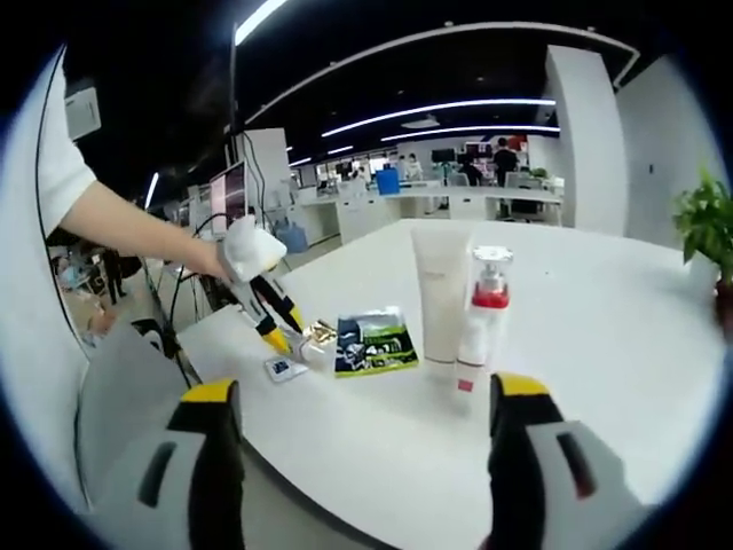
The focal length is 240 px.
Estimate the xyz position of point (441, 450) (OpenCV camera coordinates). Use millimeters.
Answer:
(76, 174, 180)

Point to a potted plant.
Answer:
[710, 230]

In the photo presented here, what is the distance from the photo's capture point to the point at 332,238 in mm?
4126

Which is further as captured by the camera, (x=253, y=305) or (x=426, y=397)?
(x=253, y=305)

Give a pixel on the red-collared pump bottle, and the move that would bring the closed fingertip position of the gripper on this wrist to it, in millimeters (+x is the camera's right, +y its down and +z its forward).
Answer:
(481,321), offset (90, -14, 59)

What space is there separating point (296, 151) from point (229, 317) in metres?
5.72

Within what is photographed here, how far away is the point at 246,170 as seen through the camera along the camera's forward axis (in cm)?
58.8

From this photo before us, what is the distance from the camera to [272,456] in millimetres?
190

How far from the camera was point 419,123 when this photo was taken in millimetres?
4561

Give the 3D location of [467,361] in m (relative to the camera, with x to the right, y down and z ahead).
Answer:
(0.092, 0.077, 0.188)

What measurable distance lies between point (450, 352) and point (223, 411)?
0.24 meters

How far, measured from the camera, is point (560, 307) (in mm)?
336

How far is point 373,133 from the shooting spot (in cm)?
500.9

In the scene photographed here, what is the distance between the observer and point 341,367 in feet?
1.05

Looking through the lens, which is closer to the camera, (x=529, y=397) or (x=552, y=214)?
(x=529, y=397)

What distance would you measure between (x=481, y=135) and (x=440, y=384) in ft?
19.70

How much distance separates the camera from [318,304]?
20.15 inches

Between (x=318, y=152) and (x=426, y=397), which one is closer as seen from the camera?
(x=426, y=397)

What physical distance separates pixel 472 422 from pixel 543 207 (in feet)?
10.82
